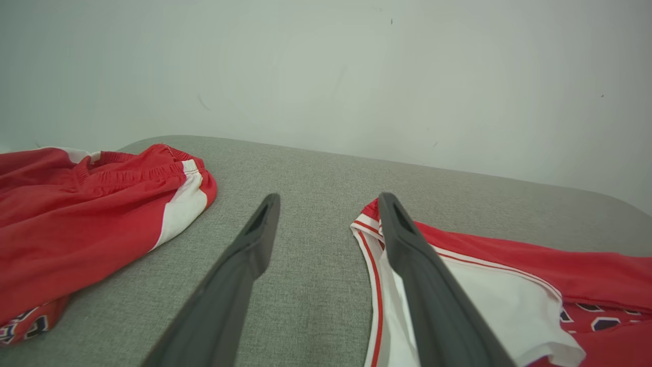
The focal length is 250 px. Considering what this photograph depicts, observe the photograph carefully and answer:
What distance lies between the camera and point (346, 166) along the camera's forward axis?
0.38 m

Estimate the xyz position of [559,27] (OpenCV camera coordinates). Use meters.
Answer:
(0.492, -0.308, 0.481)

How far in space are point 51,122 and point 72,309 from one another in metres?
0.67

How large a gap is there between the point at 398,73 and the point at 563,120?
1.406 feet

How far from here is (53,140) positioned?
584 millimetres

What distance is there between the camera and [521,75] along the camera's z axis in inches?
20.63

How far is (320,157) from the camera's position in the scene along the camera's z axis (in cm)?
40.0

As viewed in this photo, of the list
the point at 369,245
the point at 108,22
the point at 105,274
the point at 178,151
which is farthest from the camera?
the point at 108,22

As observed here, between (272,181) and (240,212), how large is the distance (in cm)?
6.8

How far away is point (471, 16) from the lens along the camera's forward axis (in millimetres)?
476

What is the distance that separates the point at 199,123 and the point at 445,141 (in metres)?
0.58

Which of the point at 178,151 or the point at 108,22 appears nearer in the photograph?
the point at 178,151

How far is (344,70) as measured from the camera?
52.1 cm

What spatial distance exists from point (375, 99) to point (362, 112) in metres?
0.04

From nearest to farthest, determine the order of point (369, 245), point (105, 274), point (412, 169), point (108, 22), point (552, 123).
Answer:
1. point (105, 274)
2. point (369, 245)
3. point (412, 169)
4. point (108, 22)
5. point (552, 123)

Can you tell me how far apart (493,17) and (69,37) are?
871 millimetres

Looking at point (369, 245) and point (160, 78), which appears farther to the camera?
point (160, 78)

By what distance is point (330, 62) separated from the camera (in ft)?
1.69

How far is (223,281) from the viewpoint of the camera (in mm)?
67

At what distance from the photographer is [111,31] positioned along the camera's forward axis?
48.5cm

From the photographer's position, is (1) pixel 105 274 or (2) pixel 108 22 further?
(2) pixel 108 22

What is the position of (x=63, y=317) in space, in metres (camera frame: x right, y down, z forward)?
(-0.169, 0.093, 0.151)

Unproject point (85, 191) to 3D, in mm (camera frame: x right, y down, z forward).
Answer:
(-213, 14, 216)
